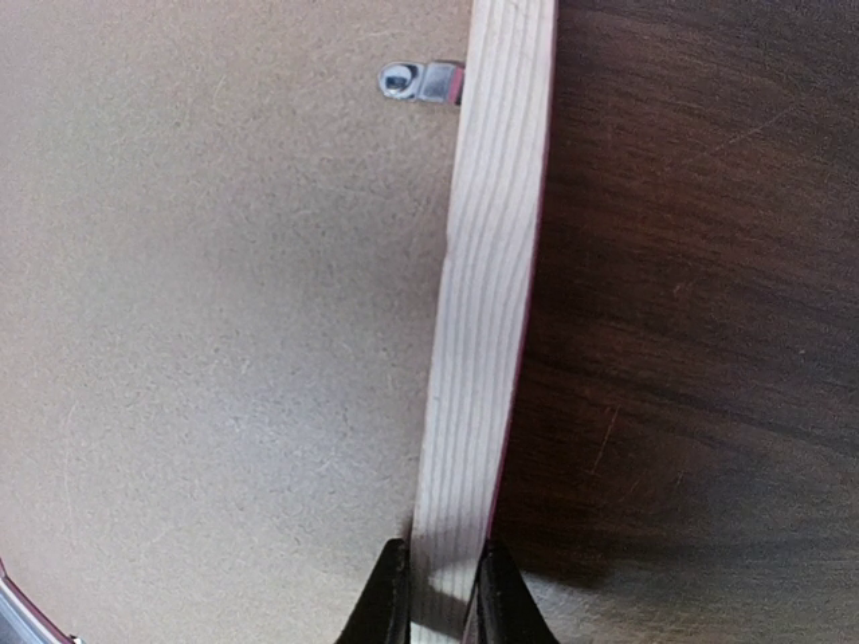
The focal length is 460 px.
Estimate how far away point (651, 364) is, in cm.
8.4
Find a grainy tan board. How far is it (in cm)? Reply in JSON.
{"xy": [497, 191], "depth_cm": 7.2}
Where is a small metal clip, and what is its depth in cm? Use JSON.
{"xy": [436, 81], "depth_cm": 8.1}
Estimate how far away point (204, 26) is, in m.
0.096
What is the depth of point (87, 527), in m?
0.134
